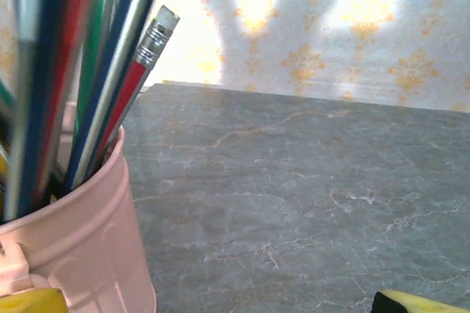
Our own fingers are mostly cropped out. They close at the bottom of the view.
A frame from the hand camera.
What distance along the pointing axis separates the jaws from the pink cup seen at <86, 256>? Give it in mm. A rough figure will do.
Roughly 16 millimeters ahead of the tips.
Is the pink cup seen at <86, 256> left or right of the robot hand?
It's left for the pink cup seen at <86, 256>.
